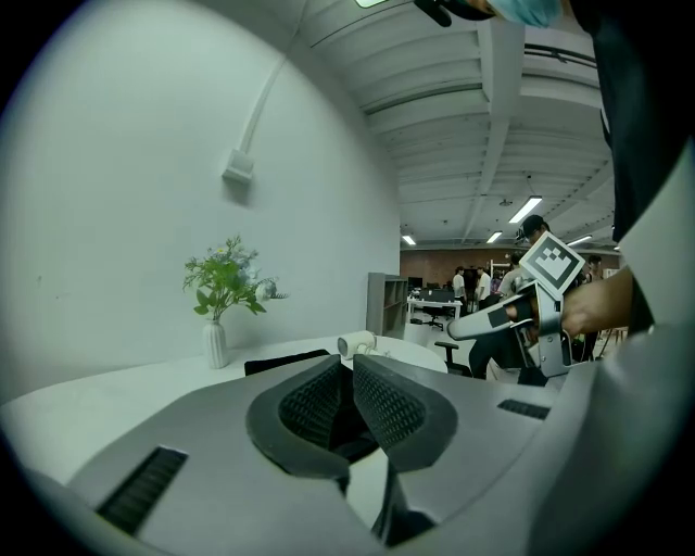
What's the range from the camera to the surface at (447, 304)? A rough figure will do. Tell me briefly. Looking through the camera, the surface at (447, 304) is about 132 inches away.
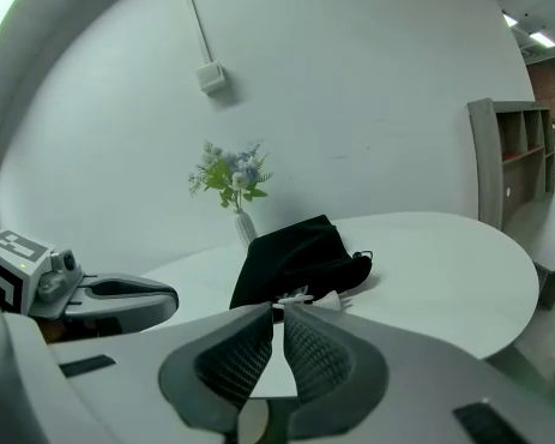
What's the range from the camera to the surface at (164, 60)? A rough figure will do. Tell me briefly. Looking through the camera, the surface at (164, 60) is about 19 inches away.
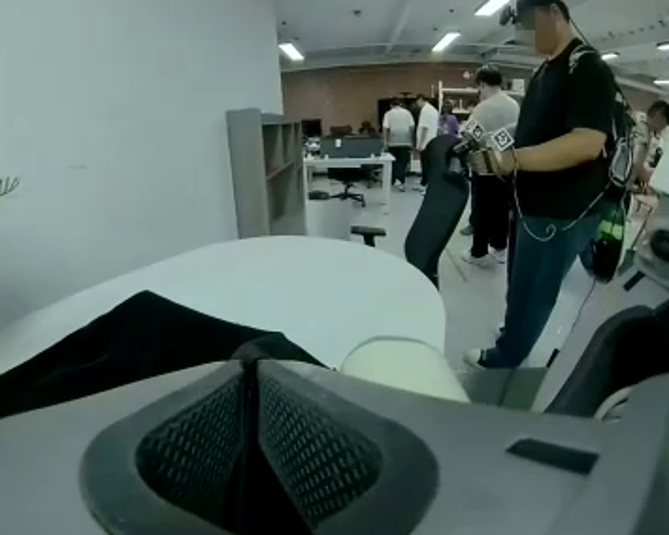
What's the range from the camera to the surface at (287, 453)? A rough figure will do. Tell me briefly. Looking through the camera, the surface at (287, 453) is about 4 inches away.
